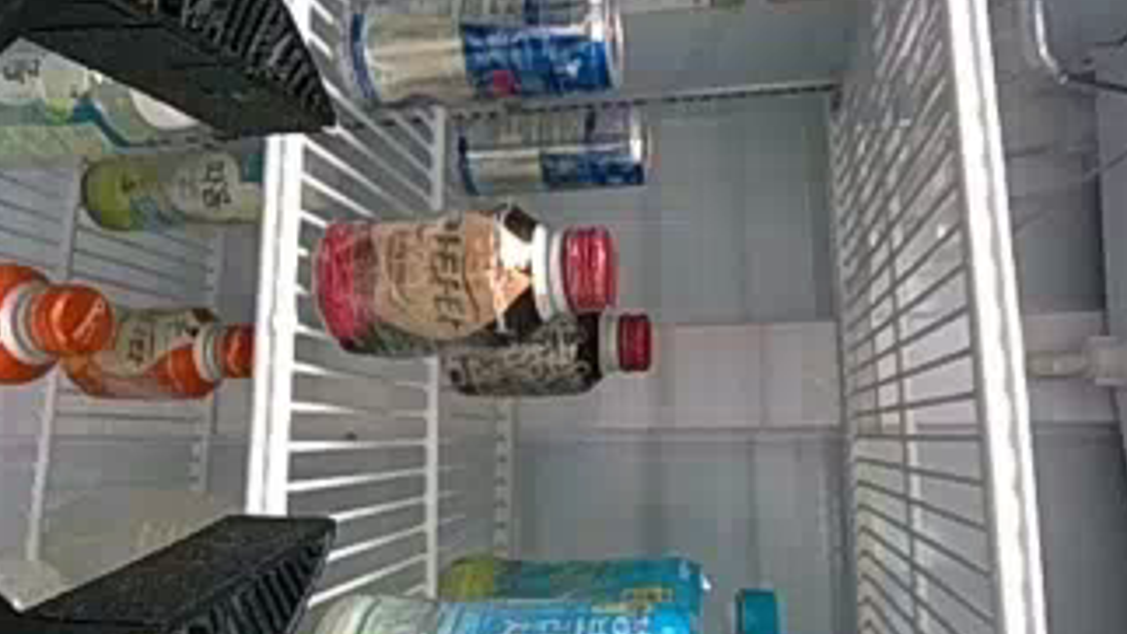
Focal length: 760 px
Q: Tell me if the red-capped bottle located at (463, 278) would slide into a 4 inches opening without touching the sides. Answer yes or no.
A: Yes.
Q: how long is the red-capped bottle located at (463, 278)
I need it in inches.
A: It's 5.1 inches long.
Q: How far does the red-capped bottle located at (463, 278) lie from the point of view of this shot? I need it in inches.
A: Around 12.5 inches.
